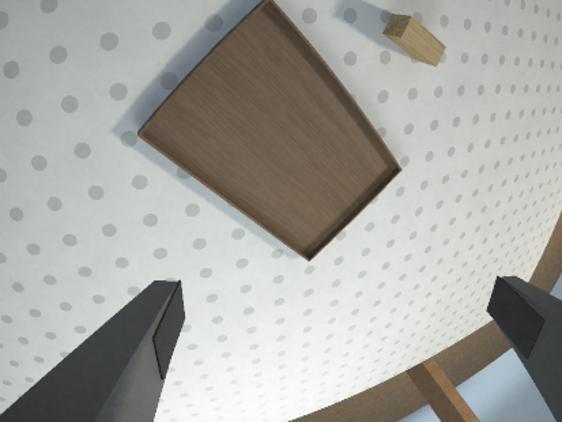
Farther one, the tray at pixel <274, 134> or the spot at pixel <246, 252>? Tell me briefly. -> That would be the spot at pixel <246, 252>.
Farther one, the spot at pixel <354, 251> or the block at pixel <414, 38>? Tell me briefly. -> That would be the spot at pixel <354, 251>.
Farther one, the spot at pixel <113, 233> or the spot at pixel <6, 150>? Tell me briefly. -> That would be the spot at pixel <113, 233>.
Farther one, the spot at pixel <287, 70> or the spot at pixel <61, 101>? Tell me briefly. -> That would be the spot at pixel <287, 70>.
